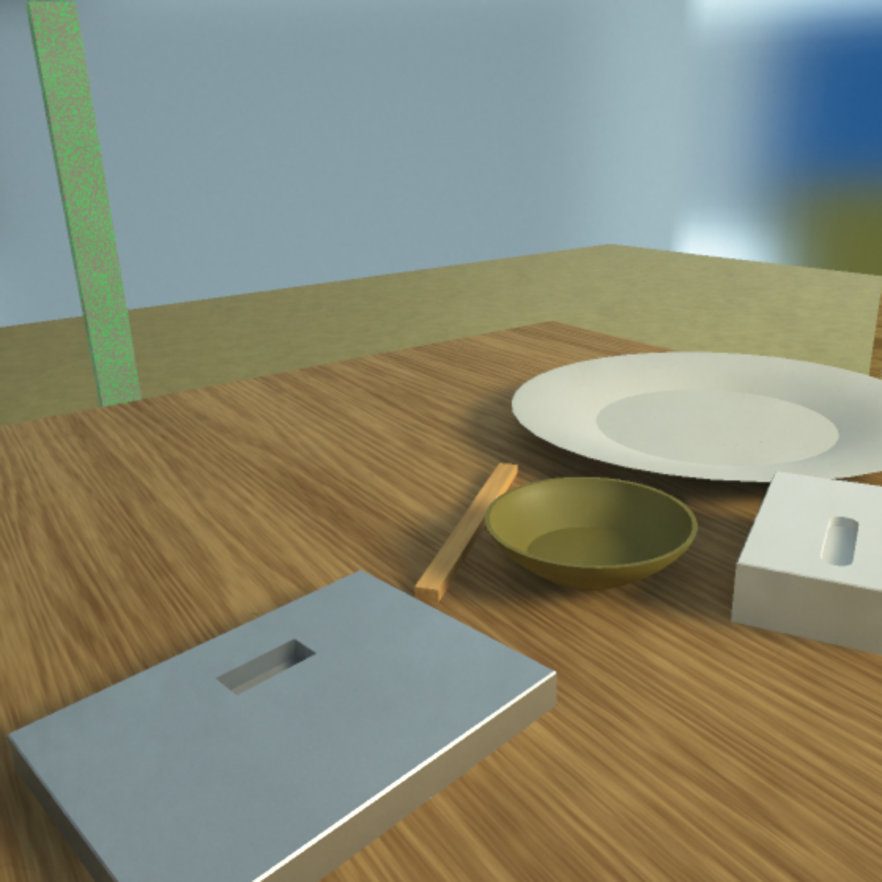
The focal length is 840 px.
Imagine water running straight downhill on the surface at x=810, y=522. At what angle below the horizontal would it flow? ~0°
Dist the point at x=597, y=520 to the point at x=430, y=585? ~8.3cm
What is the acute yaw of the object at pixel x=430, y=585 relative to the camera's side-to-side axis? ~72°
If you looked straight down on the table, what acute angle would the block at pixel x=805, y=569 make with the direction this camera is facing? ~29°
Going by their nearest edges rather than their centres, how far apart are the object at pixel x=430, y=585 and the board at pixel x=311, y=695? ~1.3cm
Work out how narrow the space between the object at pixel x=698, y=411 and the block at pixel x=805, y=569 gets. ~0.5cm
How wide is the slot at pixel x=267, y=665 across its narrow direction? ~1.2cm
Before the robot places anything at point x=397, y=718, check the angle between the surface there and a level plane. ~0°
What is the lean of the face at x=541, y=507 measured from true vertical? ~44°
